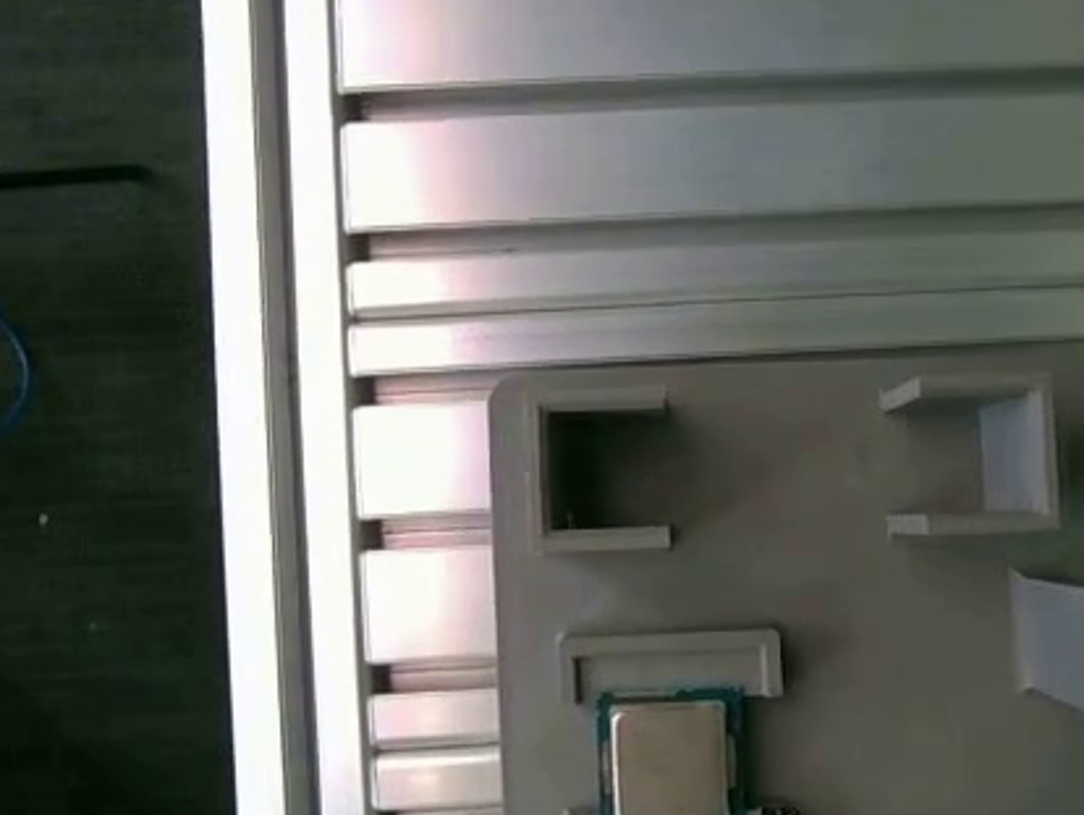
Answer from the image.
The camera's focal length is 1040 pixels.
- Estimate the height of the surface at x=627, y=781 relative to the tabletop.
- Its height is 1.6 cm.
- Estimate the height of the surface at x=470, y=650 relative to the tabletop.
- Its height is 0.0 cm.
